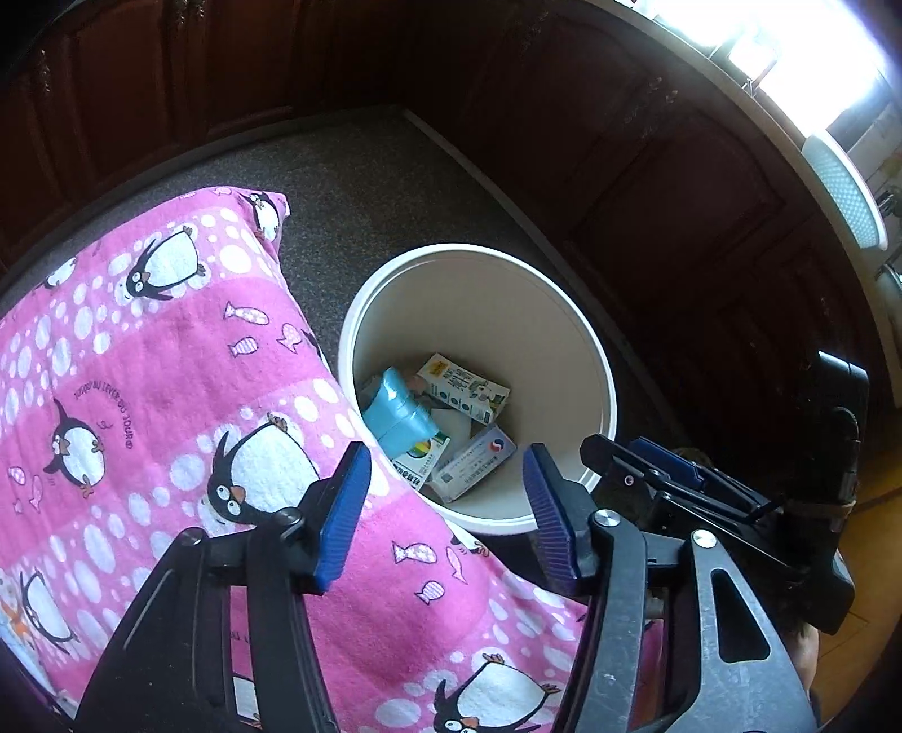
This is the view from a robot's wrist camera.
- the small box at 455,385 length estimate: 12.4 centimeters
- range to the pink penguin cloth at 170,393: 12.6 centimeters
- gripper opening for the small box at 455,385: 5.3 centimeters
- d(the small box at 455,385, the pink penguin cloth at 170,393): 36.7 centimeters
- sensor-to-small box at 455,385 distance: 46.4 centimeters
